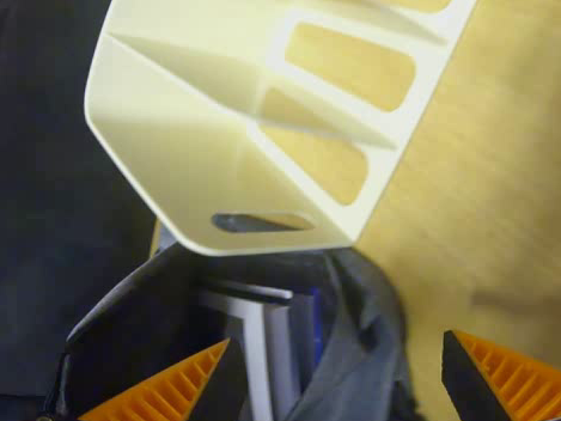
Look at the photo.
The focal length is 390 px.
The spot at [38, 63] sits forty-two centimetres from the camera.
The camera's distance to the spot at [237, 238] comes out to twenty-three centimetres.
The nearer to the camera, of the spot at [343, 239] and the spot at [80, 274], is the spot at [343, 239].
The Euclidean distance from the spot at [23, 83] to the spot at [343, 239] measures forty-nine centimetres.
